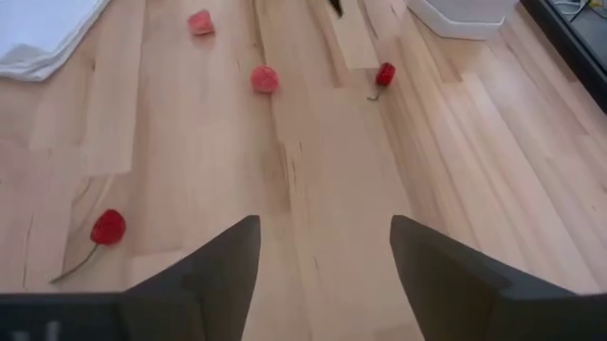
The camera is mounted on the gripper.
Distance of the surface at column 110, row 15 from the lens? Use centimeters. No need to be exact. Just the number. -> 37
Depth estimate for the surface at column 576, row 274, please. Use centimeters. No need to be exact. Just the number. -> 27
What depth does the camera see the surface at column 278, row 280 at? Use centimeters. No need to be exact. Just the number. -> 25
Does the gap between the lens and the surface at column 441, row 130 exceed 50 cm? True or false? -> false
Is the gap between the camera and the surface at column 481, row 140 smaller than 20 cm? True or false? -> false
